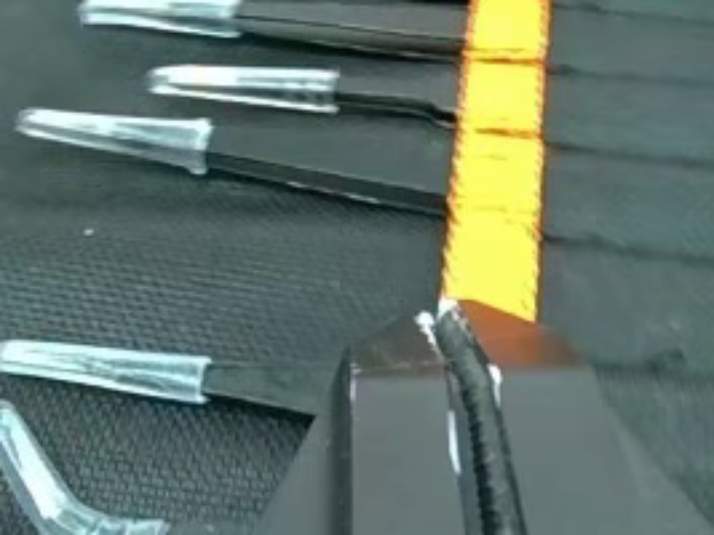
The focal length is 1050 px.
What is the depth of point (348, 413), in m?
0.07
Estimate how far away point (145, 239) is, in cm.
13.1
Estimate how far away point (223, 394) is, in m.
0.11
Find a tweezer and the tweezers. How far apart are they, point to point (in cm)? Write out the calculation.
Tweezer: at (421, 30), depth ≈ 15.0 cm
Tweezers: at (407, 169), depth ≈ 13.2 cm
Difference across the image ≈ 2.2 cm
Depth difference = 15.0 - 13.2 = 1.8 cm
Total distance = √(difference across the image² + depth difference²) = √(2.2² + 1.8²) = 2.8 cm
